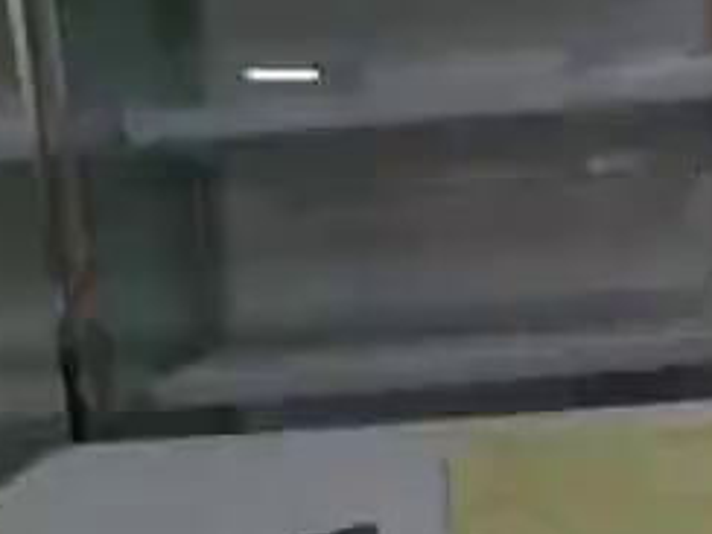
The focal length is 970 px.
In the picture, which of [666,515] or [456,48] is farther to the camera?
[456,48]

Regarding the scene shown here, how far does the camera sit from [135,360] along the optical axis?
141.0 centimetres

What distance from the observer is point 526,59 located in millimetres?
1629

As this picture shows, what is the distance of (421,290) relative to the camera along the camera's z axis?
1674 millimetres

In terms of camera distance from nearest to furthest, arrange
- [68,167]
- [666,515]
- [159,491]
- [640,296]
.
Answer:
[666,515], [159,491], [68,167], [640,296]

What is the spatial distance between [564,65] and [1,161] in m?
0.875

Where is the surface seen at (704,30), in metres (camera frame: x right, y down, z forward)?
(0.594, -0.405, 1.584)

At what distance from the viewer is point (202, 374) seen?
4.623 feet

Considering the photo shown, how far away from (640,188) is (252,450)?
102.4 cm

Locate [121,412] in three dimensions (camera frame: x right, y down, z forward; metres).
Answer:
(-0.301, 0.193, 1.326)

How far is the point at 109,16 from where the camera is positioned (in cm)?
152.0

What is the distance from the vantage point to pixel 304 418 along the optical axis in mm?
1696

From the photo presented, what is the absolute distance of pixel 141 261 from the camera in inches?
59.78

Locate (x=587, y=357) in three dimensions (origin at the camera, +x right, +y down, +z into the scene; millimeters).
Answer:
(320, 124, 1293)

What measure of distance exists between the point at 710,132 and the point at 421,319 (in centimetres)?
58.4

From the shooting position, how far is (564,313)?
149.5 cm

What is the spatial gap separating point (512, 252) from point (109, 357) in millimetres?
685

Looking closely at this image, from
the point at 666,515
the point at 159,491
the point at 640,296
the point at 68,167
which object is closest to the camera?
the point at 666,515

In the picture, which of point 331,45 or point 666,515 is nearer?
point 666,515

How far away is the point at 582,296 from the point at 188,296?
2.160 ft

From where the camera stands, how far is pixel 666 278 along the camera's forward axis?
5.276 feet

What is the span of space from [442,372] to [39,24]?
0.662 meters
